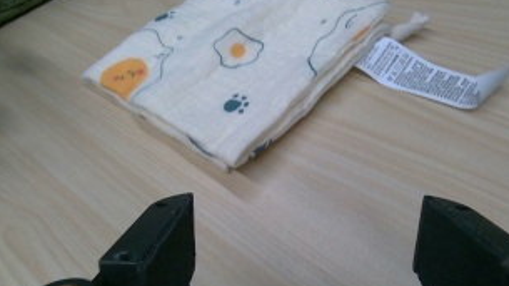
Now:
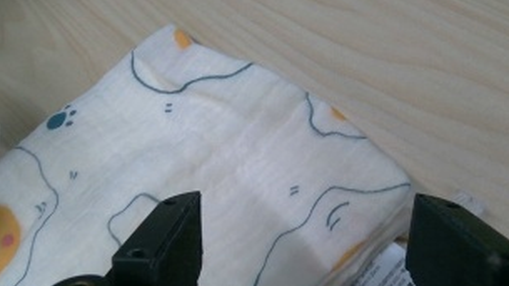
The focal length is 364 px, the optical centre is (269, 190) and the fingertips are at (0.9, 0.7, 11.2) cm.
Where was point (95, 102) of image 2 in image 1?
[187, 7]
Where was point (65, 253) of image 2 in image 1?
[182, 69]
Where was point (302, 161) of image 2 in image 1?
[326, 7]
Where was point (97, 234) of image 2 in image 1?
[203, 57]
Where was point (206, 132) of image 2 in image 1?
[266, 2]
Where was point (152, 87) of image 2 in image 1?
out of view
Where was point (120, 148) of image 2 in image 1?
[209, 21]
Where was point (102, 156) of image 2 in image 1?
[198, 26]
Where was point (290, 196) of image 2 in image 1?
[321, 23]
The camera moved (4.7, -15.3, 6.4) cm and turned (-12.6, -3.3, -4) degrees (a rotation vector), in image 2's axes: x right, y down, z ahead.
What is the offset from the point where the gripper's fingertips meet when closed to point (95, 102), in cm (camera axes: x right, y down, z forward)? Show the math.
Same point in image 1: (187, 7)
Lens distortion: small
With the camera's turn undone = (187, 7) rotated by (12.6, 3.3, 4) degrees = (216, -111)
Disparity in y = -111 - 102 = -213 px
Pixels from centre = -111 - 190 = -301 px
Depth = (focal length * move down - pixels from centre * move ahead) / disparity = (364 * (-15.3) - (-301) * 6.4) / (-213) = (-5569.2 - (-1926.4)) / (-213) = -3642.8 / (-213) = 17.1 cm
Right of the camera = (x - centre x) * depth / focal length = (95 - 269) * 17.1 / 364 = -8.2 cm
Down from the camera = (y - centre y) * depth / focal length = (102 - 190) * 17.1 / 364 = -4.1 cm
Offset = (right, down, depth) - fingertips = (-8.2, -4.1, 17.1) - (0.9, 0.7, 11.2) = (-9.1, -4.8, 5.9) cm
Between the fingers? no
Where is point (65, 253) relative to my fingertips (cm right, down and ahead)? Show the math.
Same point in image 1: (182, 69)
Lens distortion: small
With the camera's turn undone = (182, 69) rotated by (12.6, 3.3, 4) degrees = (208, -32)
Disparity in y = -32 - 253 = -285 px
Pixels from centre = -32 - 190 = -222 px
Depth = (focal length * move down - pixels from centre * move ahead) / disparity = (364 * (-15.3) - (-222) * 6.4) / (-285) = (-5569.2 - (-1420.8)) / (-285) = -4148.4 / (-285) = 14.6 cm
Right of the camera = (x - centre x) * depth / focal length = (65 - 269) * 14.6 / 364 = -8.2 cm
Down from the camera = (y - centre y) * depth / focal length = (253 - 190) * 14.6 / 364 = 2.5 cm
Offset = (right, down, depth) - fingertips = (-8.2, 2.5, 14.6) - (0.9, 0.7, 11.2) = (-9.1, 1.8, 3.4) cm
Between the fingers? no
